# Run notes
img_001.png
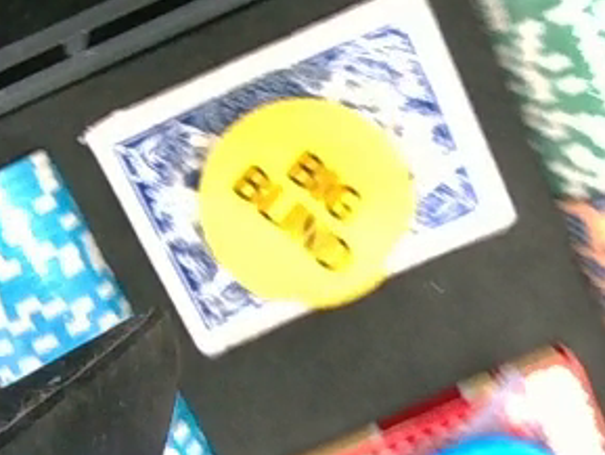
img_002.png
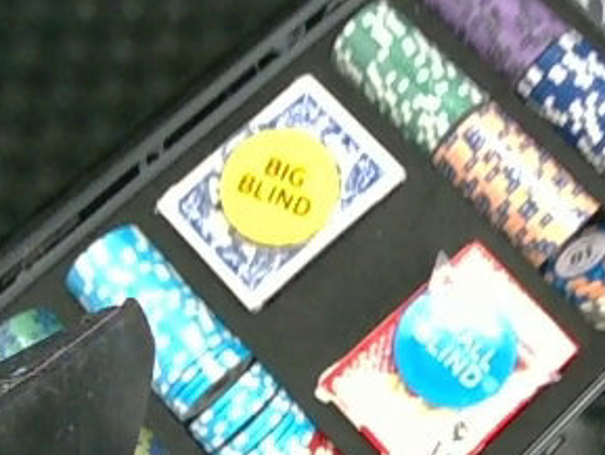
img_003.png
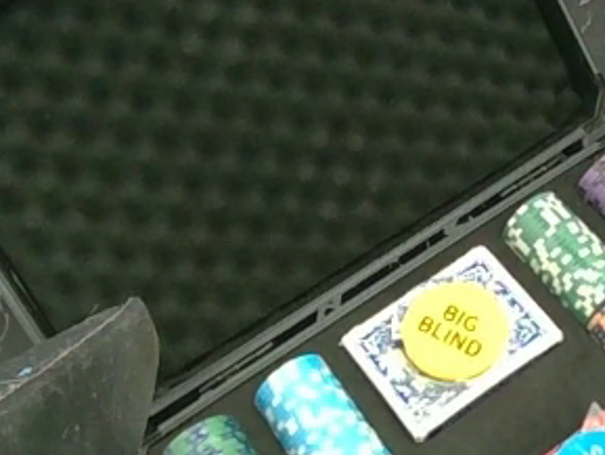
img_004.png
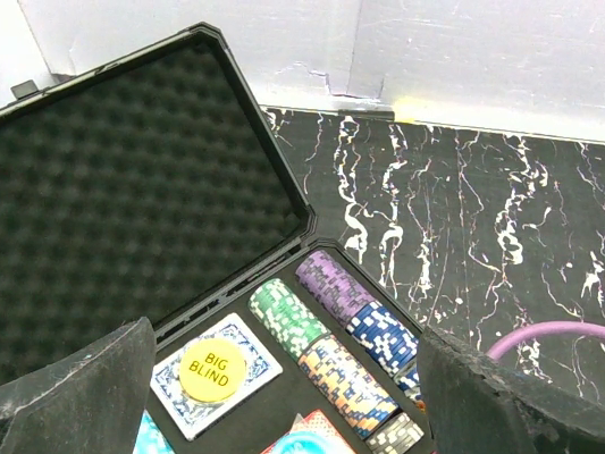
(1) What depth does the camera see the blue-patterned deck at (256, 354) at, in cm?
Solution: 39.9 cm.
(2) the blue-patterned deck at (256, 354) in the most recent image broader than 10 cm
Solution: No.
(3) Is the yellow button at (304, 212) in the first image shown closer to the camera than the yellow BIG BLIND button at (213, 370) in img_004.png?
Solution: Yes.
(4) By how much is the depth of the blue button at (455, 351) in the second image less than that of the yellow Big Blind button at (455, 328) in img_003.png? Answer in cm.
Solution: 7.2 cm.
